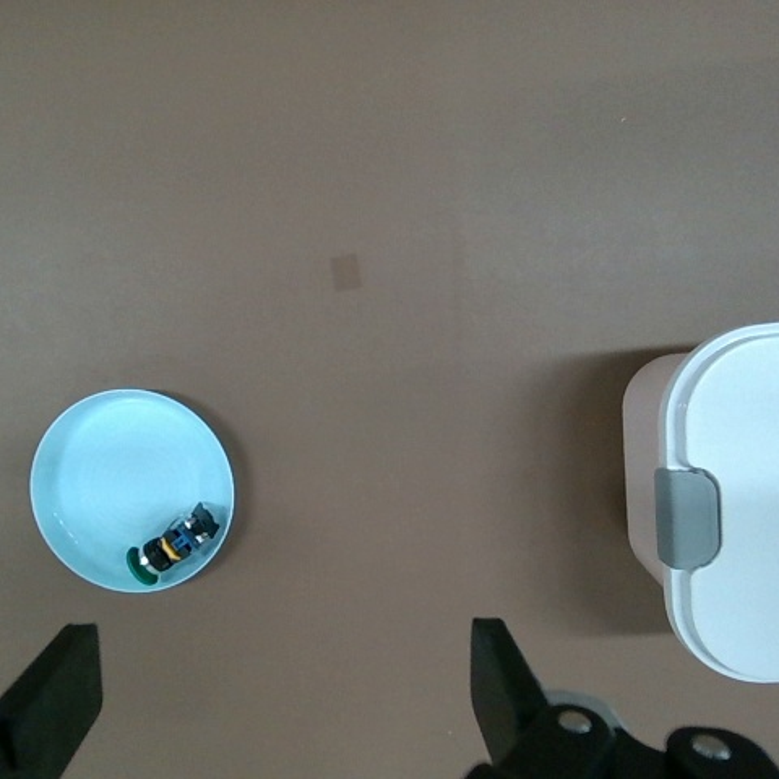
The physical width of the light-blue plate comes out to 18.5 cm.
